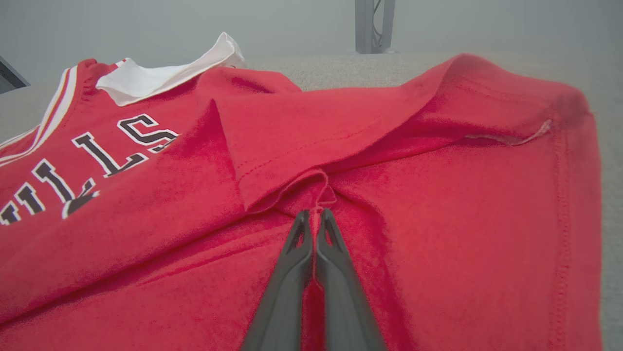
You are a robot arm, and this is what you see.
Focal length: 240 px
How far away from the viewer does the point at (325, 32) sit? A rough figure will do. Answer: 46 cm
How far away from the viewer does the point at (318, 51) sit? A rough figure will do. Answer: 49 cm
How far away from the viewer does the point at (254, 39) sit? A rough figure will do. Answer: 50 cm
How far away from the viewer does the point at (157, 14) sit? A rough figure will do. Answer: 48 cm
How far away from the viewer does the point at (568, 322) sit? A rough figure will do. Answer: 8 cm
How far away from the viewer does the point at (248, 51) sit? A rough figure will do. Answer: 52 cm
